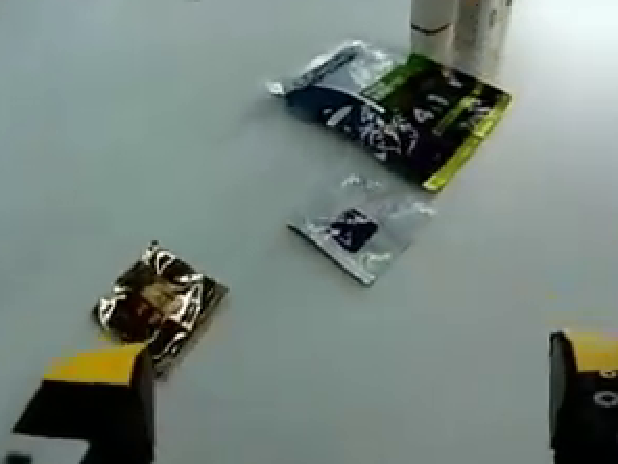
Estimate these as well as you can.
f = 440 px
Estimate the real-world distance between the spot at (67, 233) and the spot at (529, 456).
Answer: Approx. 0.302 meters
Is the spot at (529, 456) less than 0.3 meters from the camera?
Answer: Yes
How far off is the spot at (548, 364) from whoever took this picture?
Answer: Approx. 0.191 meters
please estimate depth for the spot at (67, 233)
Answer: Approx. 0.275 meters
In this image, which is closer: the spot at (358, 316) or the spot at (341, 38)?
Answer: The spot at (358, 316)
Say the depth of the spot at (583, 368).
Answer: Approx. 0.084 meters
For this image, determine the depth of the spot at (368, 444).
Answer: Approx. 0.185 meters
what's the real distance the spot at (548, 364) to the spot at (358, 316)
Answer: Approx. 0.100 meters
